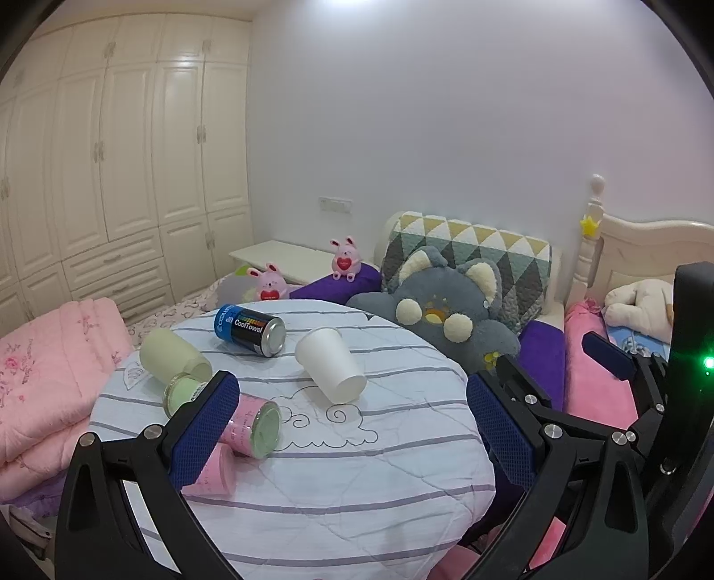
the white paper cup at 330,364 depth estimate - 32.6 cm
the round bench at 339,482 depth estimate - 22.7 cm
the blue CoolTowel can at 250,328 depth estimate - 39.7 cm
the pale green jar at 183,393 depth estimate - 25.4 cm
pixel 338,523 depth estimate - 18.4 cm
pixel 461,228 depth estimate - 101.0 cm
